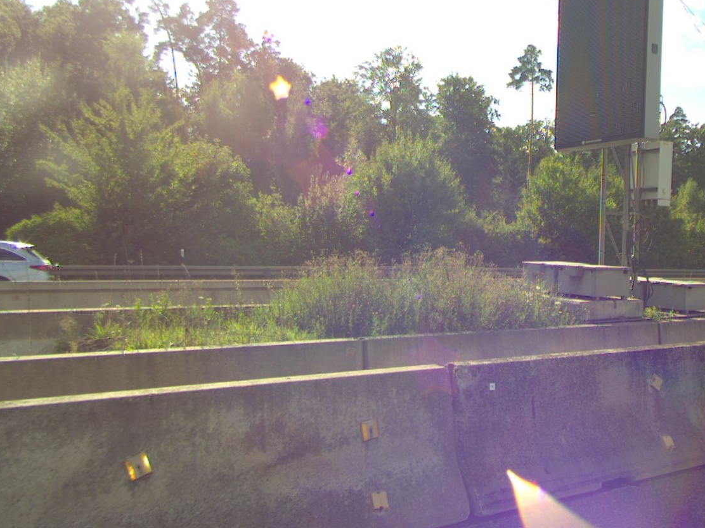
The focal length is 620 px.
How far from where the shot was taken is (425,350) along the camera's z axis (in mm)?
5106

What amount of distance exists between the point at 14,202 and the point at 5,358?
120 ft

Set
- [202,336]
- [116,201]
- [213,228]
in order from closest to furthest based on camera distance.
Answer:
[202,336], [116,201], [213,228]

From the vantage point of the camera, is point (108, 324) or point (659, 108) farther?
point (659, 108)

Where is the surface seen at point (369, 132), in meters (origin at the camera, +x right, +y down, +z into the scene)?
(1.82, -13.17, 64.56)

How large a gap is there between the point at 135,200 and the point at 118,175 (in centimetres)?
293

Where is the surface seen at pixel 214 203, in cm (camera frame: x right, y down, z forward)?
(-627, -268, 2913)

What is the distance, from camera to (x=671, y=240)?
38591mm

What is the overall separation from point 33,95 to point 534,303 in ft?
131

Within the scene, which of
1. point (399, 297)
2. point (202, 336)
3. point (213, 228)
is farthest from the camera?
point (213, 228)

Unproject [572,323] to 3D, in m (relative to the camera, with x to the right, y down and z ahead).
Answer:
(2.13, 0.55, 5.91)

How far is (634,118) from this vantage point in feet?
21.7

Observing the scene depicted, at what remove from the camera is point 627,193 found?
764 centimetres

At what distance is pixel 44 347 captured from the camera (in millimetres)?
5442

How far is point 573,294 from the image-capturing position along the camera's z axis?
21.8ft

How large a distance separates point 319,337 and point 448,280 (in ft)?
4.48

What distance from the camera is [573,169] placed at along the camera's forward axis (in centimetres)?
3680

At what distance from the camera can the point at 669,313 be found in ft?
23.2

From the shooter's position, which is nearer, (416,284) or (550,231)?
(416,284)

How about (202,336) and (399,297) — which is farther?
(399,297)

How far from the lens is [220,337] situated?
4791mm

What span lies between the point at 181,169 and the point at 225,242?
410 cm

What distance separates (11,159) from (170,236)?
19.2 meters
